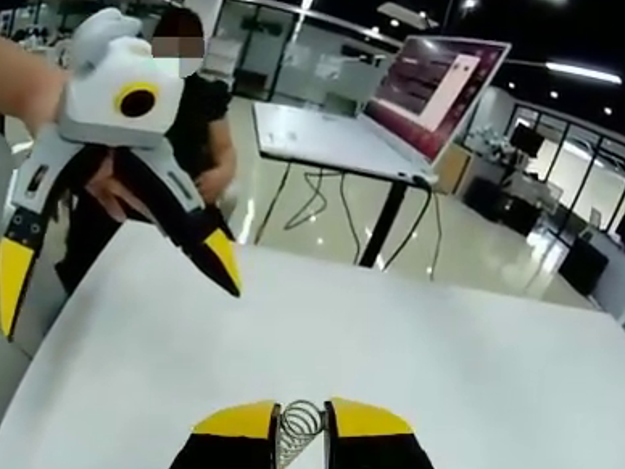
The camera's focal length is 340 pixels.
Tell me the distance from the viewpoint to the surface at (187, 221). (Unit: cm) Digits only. 22.6
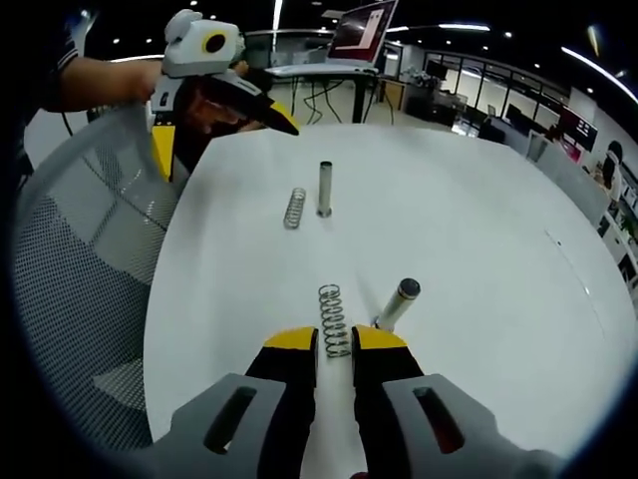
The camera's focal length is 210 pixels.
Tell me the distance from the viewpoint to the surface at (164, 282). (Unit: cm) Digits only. 14.9
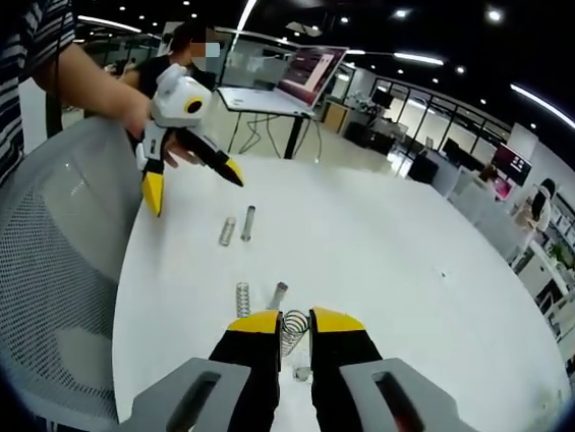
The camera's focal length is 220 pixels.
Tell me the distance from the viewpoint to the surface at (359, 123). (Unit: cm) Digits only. 444.4
